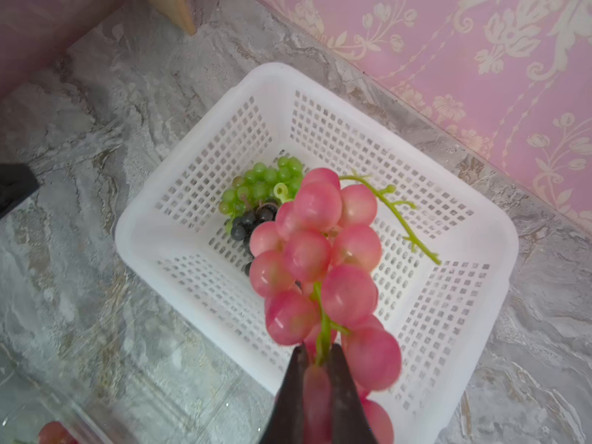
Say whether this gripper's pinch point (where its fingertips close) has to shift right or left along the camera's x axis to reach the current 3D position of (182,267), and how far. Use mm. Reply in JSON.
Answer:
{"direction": "left", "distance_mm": 131}

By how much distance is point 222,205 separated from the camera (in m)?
0.338

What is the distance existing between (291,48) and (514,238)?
423 mm

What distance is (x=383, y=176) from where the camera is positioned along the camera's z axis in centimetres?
31.2

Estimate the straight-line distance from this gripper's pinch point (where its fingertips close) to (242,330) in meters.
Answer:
0.174

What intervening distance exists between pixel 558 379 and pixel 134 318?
0.558 m

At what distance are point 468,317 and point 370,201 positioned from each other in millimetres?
210

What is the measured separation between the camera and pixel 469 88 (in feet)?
1.077

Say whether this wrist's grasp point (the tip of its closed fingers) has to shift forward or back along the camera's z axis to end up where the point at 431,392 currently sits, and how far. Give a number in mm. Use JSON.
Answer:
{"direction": "forward", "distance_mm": 129}

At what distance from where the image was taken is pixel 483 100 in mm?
326

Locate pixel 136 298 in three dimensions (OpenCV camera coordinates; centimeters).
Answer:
(-20.9, 9.3, 34.6)

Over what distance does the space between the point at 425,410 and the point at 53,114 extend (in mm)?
614

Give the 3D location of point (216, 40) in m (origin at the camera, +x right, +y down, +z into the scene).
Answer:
(-0.136, -0.293, 0.438)

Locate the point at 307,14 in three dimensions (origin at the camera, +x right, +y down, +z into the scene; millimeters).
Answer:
(22, -339, 430)

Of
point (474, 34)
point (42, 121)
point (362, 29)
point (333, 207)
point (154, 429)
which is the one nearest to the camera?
point (333, 207)

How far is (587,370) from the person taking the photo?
0.306m

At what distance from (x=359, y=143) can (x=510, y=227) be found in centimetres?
18.2

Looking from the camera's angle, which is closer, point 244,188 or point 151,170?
point 244,188

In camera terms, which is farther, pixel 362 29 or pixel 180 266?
pixel 362 29

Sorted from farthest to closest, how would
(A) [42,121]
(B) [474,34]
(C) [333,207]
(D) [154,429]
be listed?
(A) [42,121] > (D) [154,429] > (B) [474,34] > (C) [333,207]

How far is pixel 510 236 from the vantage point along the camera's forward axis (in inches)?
9.56

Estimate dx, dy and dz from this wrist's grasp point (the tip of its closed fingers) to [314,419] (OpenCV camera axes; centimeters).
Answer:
(-0.2, 0.5, -2.2)

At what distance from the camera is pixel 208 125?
280 mm

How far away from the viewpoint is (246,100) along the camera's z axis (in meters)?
0.298

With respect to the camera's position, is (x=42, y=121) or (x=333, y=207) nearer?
(x=333, y=207)

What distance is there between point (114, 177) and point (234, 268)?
222 millimetres

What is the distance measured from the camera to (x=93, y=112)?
16.15 inches
